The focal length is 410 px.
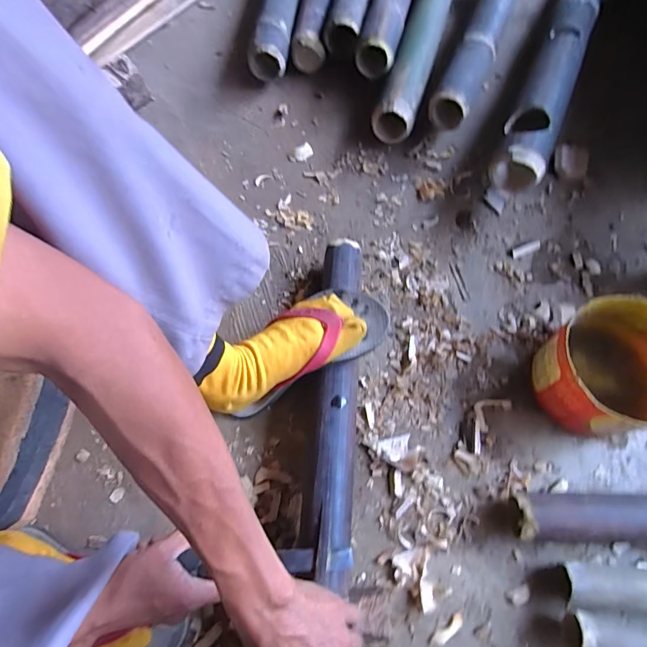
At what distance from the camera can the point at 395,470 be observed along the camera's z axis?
0.48 metres

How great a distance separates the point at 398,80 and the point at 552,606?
0.73 metres

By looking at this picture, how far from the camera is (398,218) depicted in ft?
2.12

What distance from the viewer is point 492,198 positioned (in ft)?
2.12

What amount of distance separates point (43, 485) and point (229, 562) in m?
0.36

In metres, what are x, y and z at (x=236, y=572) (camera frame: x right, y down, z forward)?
(-0.059, 0.169, 0.267)

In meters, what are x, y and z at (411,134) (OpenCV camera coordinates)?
(0.141, -0.297, 0.676)

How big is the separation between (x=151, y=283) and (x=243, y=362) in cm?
17.6

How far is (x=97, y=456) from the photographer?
20.04 inches

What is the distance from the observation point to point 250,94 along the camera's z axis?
75.1cm

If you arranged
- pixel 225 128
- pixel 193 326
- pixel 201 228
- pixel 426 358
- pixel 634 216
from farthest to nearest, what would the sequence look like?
pixel 225 128
pixel 634 216
pixel 426 358
pixel 193 326
pixel 201 228

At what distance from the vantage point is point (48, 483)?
19.42 inches

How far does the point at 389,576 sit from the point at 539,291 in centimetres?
42.8

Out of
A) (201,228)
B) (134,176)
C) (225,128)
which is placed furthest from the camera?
(225,128)

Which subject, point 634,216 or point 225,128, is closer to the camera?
point 634,216

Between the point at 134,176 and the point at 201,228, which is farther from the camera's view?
the point at 201,228

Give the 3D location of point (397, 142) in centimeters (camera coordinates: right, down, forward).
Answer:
(11.7, -28.3, 67.3)

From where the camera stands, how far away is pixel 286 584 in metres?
0.29

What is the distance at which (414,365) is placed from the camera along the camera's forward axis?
540mm

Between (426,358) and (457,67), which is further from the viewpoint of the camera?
(457,67)

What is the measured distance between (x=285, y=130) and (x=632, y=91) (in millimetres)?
595

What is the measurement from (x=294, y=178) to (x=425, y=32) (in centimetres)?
32.8

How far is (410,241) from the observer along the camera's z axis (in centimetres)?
62.8
